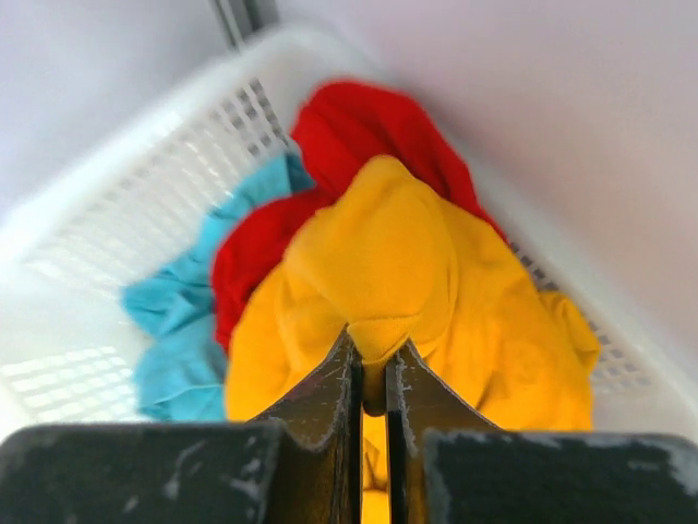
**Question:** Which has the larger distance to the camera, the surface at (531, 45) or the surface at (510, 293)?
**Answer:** The surface at (510, 293)

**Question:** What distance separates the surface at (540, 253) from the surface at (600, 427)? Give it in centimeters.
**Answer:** Around 13 cm

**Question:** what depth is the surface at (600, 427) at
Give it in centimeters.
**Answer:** Around 29 cm

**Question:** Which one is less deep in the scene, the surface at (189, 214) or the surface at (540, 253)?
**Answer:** The surface at (540, 253)

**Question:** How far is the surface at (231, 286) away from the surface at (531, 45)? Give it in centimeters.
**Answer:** Around 20 cm

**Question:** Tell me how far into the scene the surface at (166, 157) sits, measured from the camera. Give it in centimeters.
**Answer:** Around 28 cm

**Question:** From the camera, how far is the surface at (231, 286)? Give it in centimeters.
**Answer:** Around 29 cm

